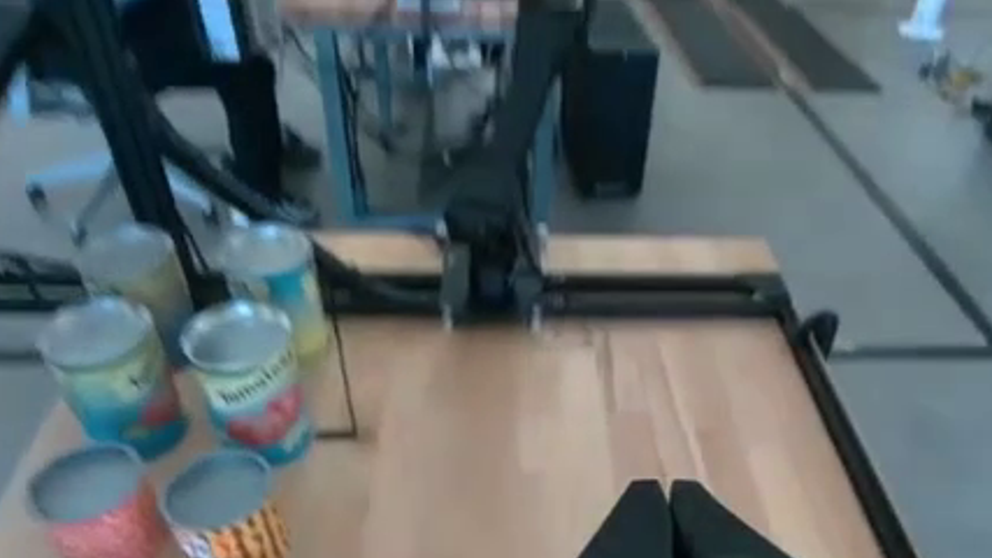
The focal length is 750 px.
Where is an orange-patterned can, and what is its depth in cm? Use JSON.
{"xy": [228, 528], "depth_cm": 43.2}
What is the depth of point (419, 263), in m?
1.006
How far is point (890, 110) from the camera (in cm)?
385.8
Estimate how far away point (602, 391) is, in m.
0.847
